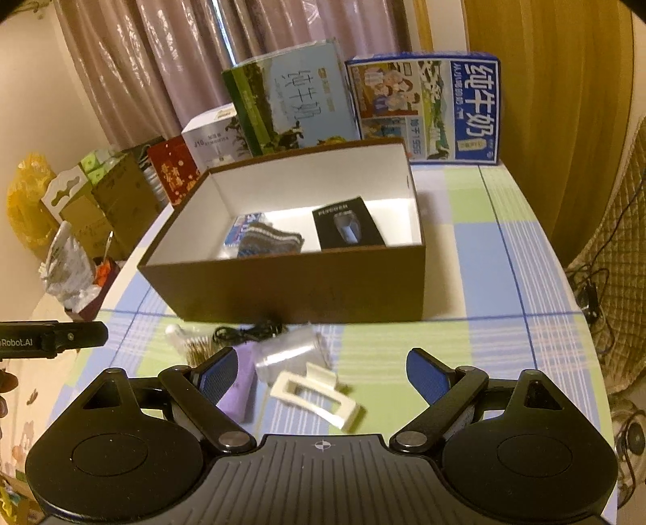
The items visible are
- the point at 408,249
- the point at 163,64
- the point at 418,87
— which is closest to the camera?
the point at 408,249

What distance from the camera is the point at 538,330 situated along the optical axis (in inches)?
11.07

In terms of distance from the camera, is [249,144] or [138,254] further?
[138,254]

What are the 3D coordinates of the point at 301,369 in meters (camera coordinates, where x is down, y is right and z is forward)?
(0.097, -0.023, 0.312)

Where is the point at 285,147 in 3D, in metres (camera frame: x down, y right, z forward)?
(-0.250, -0.071, 0.533)

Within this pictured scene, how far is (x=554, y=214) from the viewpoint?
0.661 meters

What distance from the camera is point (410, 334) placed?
0.325m

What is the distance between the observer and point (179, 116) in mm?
1316

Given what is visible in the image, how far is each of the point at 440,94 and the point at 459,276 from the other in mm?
334

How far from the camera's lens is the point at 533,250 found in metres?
0.354

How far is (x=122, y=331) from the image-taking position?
42.9cm

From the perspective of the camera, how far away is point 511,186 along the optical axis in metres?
0.457

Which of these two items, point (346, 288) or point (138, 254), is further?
point (138, 254)

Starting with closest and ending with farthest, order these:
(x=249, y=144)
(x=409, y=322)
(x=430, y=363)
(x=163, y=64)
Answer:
(x=430, y=363) < (x=409, y=322) < (x=249, y=144) < (x=163, y=64)

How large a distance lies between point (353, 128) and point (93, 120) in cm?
187.2

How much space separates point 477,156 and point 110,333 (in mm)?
764

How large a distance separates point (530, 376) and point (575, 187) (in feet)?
2.827

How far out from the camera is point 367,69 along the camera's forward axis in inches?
16.98

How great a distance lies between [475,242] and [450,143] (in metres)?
0.238

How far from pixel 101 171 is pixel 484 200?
1536 millimetres

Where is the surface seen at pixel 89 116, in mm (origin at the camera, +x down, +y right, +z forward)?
(-1029, -1476, 1268)

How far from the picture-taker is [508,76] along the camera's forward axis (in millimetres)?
434

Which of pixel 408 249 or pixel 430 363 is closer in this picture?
pixel 430 363
